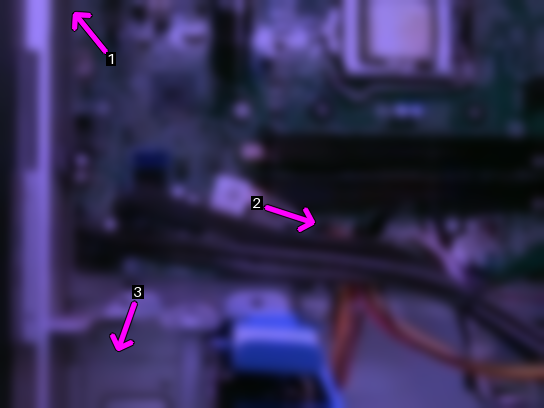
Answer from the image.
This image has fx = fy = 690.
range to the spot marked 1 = 339 millimetres.
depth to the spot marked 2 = 333 millimetres.
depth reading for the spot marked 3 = 330 millimetres.
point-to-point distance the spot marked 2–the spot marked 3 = 113 millimetres.
